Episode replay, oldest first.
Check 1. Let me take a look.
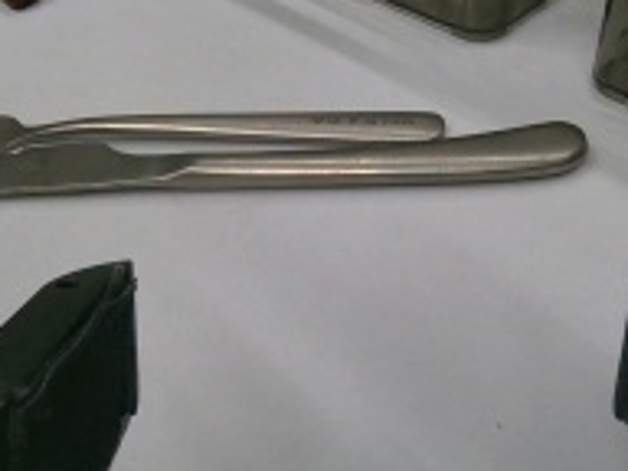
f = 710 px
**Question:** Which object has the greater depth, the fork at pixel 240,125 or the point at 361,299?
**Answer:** the fork at pixel 240,125

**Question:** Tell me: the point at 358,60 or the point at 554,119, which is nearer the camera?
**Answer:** the point at 554,119

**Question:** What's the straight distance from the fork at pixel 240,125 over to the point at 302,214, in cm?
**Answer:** 4.1 cm

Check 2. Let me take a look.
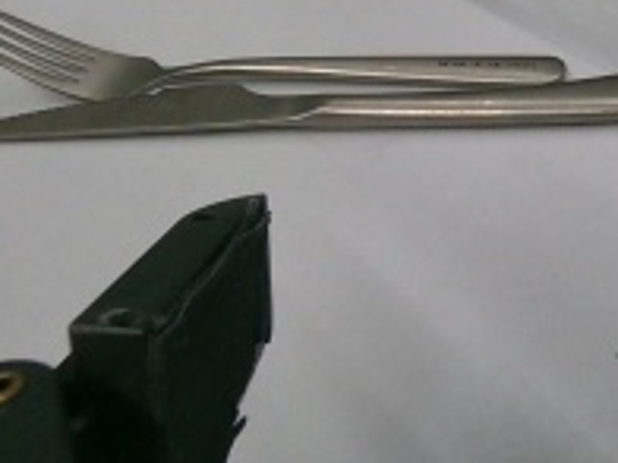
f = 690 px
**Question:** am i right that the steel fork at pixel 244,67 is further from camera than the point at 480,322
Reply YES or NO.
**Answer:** YES

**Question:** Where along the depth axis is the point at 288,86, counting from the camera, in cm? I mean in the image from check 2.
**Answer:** 21.8 cm

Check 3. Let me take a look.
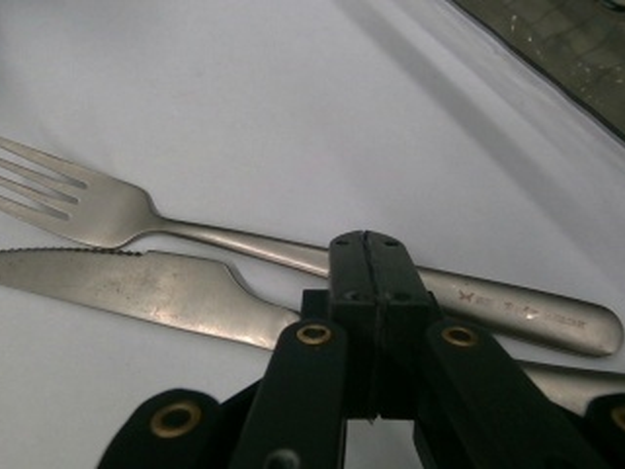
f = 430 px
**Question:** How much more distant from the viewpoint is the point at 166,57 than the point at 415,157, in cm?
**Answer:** 3.6 cm

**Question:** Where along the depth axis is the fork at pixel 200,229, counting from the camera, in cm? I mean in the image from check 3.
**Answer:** 12.8 cm

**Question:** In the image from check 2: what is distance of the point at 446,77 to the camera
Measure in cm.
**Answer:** 20.0 cm

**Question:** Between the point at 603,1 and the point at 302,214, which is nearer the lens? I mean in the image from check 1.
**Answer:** the point at 302,214

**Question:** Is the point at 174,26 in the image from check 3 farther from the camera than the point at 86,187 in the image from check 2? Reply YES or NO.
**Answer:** NO

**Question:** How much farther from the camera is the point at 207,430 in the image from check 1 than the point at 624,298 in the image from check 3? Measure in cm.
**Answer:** 4.3 cm

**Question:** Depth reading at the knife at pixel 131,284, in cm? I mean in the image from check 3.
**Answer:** 12.6 cm

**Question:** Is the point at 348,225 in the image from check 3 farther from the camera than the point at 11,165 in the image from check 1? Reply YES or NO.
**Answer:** NO

